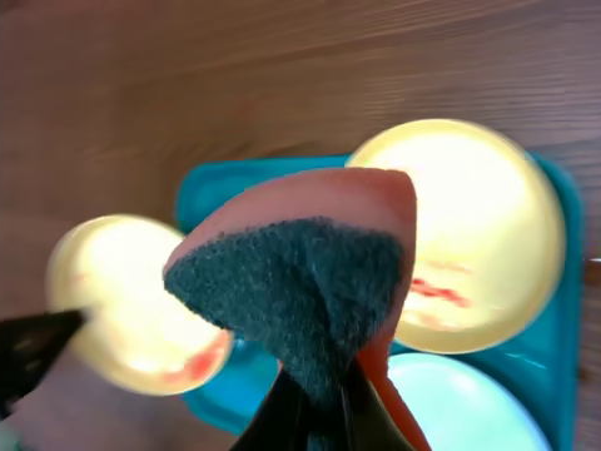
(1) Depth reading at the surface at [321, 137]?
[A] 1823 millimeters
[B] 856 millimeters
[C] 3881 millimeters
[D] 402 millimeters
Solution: D
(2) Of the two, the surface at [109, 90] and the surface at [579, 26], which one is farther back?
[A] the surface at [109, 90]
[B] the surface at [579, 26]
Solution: A
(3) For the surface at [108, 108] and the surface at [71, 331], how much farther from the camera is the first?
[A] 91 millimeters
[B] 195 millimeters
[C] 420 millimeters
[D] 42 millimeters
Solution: B
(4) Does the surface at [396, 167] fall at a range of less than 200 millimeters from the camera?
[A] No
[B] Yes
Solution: A
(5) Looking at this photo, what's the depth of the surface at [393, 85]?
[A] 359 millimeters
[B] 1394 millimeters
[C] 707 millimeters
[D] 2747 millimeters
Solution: A
